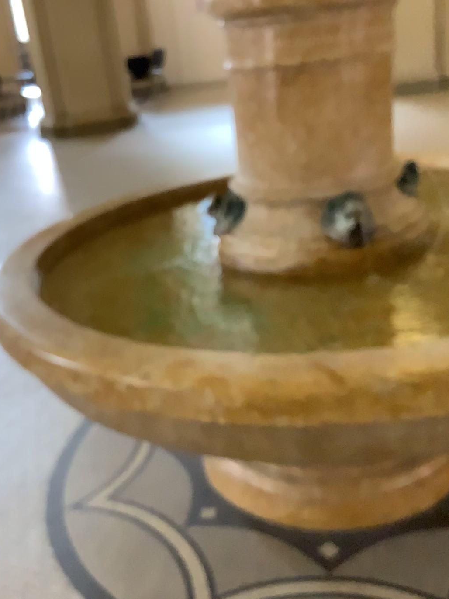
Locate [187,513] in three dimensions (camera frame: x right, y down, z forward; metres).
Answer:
(-0.12, 0.68, 2.23)

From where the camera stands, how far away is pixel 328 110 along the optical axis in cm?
187

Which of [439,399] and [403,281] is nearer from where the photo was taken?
[439,399]

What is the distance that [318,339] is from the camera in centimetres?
182

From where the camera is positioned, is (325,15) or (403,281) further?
(403,281)

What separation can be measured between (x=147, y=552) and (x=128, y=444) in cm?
62

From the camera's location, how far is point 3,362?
11.4 ft

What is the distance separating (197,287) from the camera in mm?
2274

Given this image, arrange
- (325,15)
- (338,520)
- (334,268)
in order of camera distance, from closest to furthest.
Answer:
(325,15) → (334,268) → (338,520)

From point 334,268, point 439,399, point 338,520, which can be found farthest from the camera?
point 338,520

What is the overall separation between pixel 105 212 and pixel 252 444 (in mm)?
1456

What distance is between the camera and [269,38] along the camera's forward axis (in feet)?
5.98

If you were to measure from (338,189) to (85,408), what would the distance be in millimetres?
901

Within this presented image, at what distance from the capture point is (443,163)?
284 cm

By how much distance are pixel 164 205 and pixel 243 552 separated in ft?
4.68

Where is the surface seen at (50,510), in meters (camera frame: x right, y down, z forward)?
(-0.58, 0.70, 2.31)

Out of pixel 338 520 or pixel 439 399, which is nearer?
pixel 439 399

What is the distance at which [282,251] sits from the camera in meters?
1.96

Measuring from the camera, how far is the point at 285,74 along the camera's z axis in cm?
185

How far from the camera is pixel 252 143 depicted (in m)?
1.97

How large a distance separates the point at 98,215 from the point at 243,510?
1.20 meters

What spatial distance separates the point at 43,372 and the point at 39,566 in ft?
2.66

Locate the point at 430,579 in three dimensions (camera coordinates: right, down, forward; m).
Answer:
(0.54, 0.74, 1.86)
